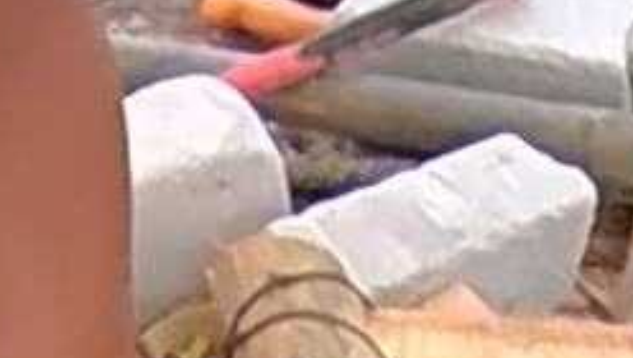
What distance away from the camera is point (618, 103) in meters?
0.998

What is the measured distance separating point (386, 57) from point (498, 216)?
26.3 centimetres

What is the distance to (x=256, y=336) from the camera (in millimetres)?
620

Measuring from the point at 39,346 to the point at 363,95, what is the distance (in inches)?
29.02

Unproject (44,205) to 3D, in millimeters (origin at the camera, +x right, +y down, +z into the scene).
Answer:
(-57, 6, 339)

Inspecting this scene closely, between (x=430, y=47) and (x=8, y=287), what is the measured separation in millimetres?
774

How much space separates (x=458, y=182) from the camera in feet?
2.884

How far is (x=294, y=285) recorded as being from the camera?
2.041 ft

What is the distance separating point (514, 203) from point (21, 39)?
0.538 meters

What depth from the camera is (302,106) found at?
1.068m

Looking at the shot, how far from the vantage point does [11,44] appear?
354 millimetres

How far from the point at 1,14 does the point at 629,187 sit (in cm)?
66.0

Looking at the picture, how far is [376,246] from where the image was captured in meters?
0.834

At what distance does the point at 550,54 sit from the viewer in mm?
1042

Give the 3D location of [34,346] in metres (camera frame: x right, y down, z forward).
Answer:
(-0.056, 0.033, 0.326)

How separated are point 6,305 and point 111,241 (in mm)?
35

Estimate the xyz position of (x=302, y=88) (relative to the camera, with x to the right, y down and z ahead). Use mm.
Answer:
(-9, -59, 1068)

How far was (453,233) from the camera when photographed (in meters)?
0.854
